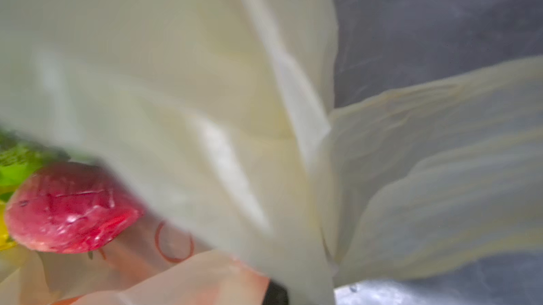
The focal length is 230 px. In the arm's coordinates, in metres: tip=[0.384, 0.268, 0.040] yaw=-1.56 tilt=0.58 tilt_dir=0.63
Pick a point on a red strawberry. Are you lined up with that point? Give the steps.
Red strawberry: pixel (71, 208)
Where the gripper would land: (301, 247)
Offset right in the image ~ -0.102 m
Offset up in the image ~ 0.020 m
Image right, in the arm's axes = (cos(yaw), sin(yaw)) = (cos(-1.56), sin(-1.56)) = (0.011, -1.000)
Image up, in the arm's axes = (-sin(yaw), cos(yaw)) = (1.000, 0.011)
Move = offset right * image right + offset up * image up = -0.102 * (0.011, -1.000) + 0.020 * (1.000, 0.011) = (0.019, 0.102) m
Goal = tip + move = (0.384, 0.268) + (0.019, 0.102) = (0.403, 0.370) m
Distance to move = sqrt(0.019**2 + 0.102**2) = 0.104 m
Lined up (within 0.02 m)? 0.104 >= 0.02, so no
